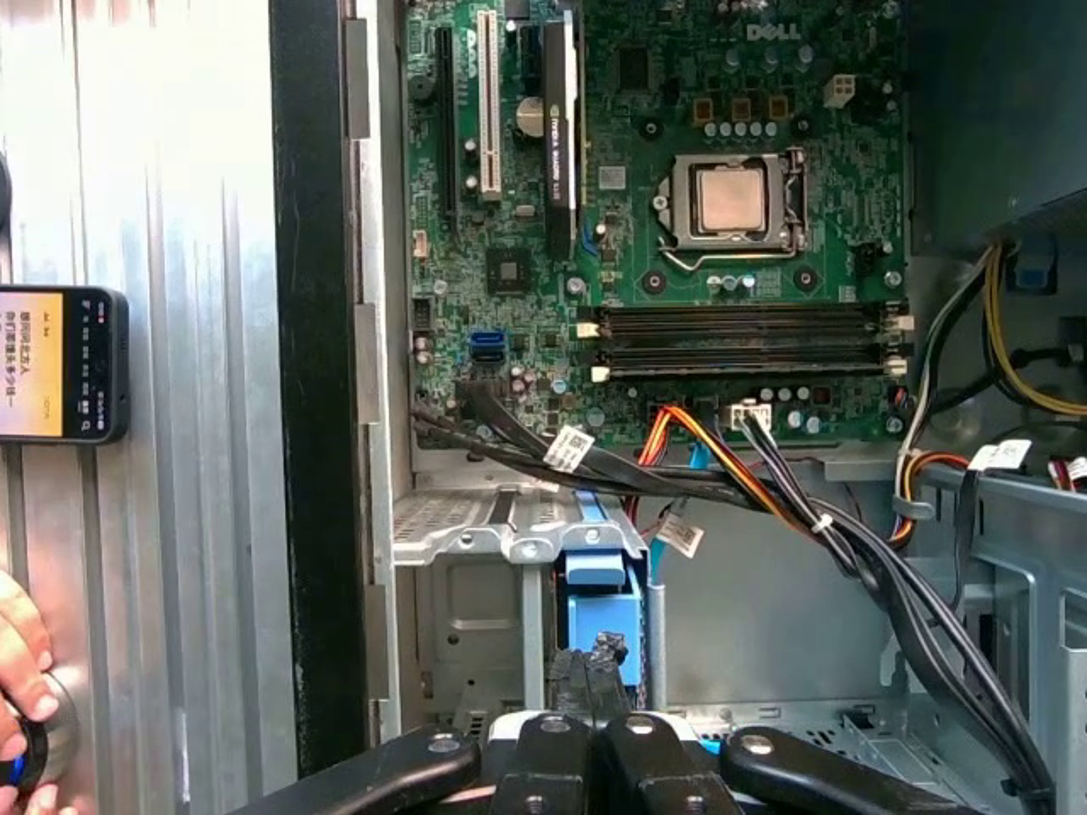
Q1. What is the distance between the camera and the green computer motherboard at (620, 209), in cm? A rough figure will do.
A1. 33 centimeters

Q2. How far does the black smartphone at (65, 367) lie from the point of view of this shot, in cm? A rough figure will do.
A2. 33 centimeters

